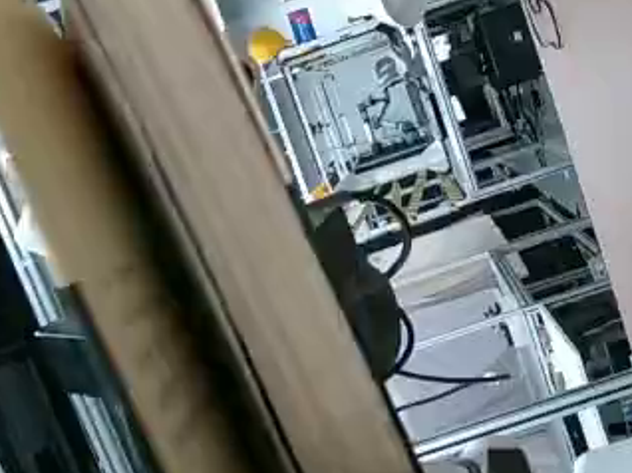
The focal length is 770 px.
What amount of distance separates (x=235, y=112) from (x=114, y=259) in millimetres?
30

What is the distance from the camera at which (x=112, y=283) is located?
4.59 inches

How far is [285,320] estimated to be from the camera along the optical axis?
0.411 ft

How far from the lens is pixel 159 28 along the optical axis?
4.84 inches

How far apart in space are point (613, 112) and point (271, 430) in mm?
1135

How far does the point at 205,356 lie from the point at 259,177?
0.103 ft

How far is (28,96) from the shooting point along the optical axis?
0.12 m

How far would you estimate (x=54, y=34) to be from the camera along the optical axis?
134 mm

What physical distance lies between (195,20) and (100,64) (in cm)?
1.6

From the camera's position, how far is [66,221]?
0.370ft

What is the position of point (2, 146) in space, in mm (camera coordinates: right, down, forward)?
(-42, -12, 107)

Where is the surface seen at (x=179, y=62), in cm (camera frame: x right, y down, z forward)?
(-2.1, -2.8, 12.4)

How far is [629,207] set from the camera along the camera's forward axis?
48.70 inches

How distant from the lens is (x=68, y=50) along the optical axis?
133 mm

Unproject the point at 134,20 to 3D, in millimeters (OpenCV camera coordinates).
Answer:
(-28, -34, 122)

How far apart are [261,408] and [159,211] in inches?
1.38

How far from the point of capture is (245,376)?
0.409ft

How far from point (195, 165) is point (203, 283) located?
0.061 feet
